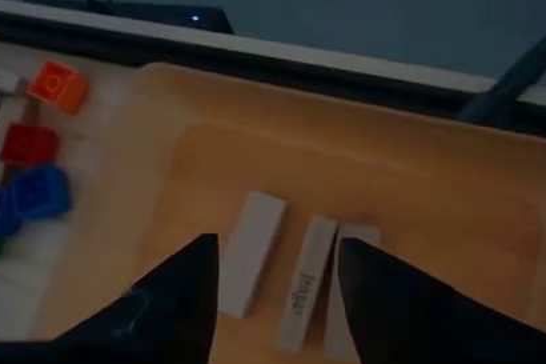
The orange tray at x=500, y=207 vs. the small blue block at x=39, y=187: which is farther from the gripper fingertips? The small blue block
in this photo, which way does the red block at x=29, y=147 have to slide to end up at the orange tray at x=500, y=207: right or left? Right
Compared to the red block at x=29, y=147, which way vertically is the orange tray at x=500, y=207 in the image, down or up? Down
